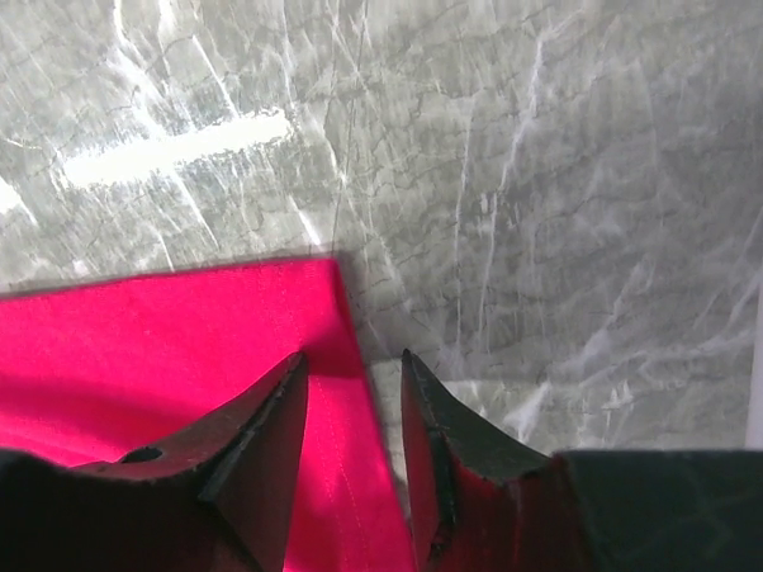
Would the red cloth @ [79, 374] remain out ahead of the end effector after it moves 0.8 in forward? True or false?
false
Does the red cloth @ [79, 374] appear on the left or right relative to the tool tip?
left
